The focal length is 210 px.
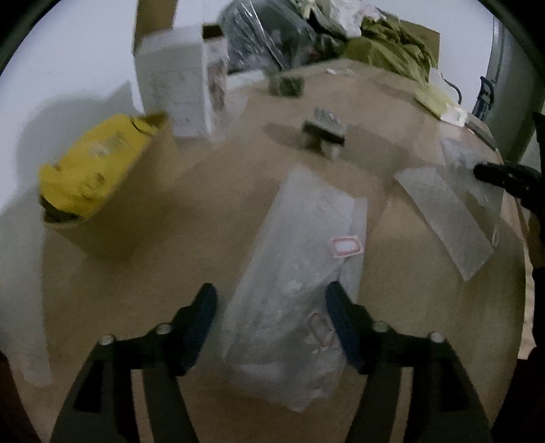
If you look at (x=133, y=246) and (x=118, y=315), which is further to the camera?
(x=133, y=246)

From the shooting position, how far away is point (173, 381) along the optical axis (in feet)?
0.159

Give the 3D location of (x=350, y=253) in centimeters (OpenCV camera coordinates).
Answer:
(5.3, 1.5, 12.9)

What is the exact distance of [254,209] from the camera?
17.8cm

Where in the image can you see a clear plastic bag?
[300, 273]

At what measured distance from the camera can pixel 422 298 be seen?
122 mm

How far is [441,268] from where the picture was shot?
13.3 centimetres

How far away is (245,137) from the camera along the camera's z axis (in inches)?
9.62

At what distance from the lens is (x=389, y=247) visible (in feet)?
0.489

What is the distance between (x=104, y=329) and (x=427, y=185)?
354mm

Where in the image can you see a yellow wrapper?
[92, 164]

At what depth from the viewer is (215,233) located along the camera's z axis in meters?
0.166

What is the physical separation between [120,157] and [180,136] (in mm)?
125

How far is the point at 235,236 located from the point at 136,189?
96 mm

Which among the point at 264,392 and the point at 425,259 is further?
the point at 425,259

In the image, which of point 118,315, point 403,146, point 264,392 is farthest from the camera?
point 403,146

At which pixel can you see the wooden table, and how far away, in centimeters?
[170,273], 14.7 centimeters

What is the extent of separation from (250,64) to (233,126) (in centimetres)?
58.5

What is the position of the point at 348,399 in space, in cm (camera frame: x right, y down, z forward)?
(4.9, 10.4, 9.0)

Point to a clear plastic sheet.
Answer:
(443, 215)

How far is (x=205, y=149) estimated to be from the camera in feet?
0.772

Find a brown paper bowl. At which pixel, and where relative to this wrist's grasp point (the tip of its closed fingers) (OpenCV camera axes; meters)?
(112, 218), offset (-0.123, -0.044, 0.001)
